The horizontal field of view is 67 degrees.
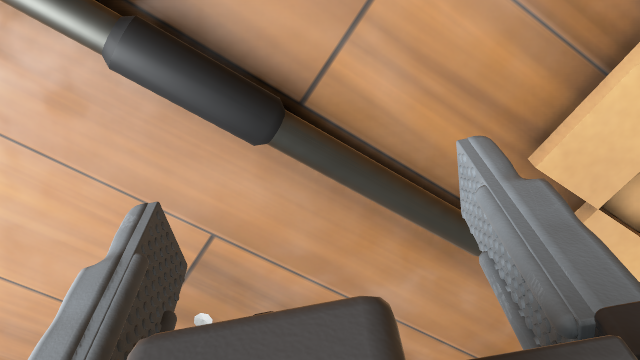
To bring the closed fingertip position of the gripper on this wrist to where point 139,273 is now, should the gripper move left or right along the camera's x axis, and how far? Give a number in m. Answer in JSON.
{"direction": "left", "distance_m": 0.045}

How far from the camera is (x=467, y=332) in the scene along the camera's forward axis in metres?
0.277

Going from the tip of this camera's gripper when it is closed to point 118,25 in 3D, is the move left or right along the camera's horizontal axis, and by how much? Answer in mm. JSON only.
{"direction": "left", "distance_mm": 68}

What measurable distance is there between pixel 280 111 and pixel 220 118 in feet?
0.076

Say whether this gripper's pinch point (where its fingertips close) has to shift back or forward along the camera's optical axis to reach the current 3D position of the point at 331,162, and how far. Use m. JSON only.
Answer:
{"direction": "forward", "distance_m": 0.039}

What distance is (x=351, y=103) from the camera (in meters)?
0.204

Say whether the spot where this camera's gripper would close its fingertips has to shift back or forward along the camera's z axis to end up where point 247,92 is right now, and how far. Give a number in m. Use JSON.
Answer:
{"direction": "forward", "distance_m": 0.024}

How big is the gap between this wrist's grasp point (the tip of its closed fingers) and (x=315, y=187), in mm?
66

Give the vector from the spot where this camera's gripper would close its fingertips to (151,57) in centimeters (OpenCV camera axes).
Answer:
(-5.7, -5.2, 1.1)

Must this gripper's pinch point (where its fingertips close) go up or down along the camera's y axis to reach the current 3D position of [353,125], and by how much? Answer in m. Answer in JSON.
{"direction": "up", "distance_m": 0.032}

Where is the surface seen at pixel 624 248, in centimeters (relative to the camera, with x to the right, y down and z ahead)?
(14.4, 3.2, 22.7)

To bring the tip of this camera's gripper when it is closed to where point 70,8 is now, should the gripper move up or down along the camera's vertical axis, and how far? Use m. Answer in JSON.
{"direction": "up", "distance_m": 0.066}

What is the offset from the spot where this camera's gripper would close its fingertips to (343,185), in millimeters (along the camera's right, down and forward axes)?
(12, -6, 50)

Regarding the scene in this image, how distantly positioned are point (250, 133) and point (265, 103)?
13 mm

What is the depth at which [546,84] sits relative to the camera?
203 mm

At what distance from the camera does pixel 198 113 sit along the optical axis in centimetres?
18.3

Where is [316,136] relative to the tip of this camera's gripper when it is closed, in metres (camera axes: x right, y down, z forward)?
(0.001, -0.026, 0.037)

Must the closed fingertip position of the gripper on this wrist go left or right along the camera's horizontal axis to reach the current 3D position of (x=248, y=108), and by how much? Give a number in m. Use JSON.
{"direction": "left", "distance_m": 0.025}

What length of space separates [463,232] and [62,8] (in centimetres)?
18.3

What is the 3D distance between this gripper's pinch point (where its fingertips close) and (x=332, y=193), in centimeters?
6.8
